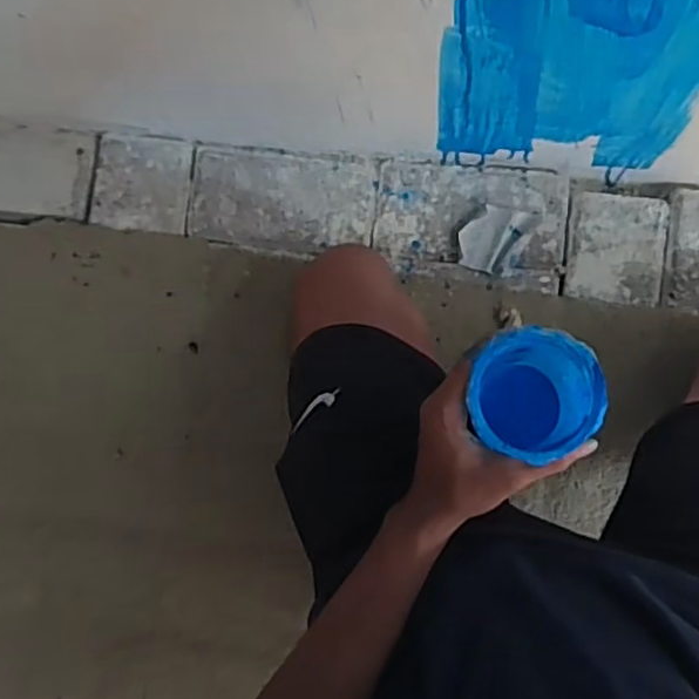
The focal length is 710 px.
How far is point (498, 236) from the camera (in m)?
0.773
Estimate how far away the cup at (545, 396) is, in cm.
53.2
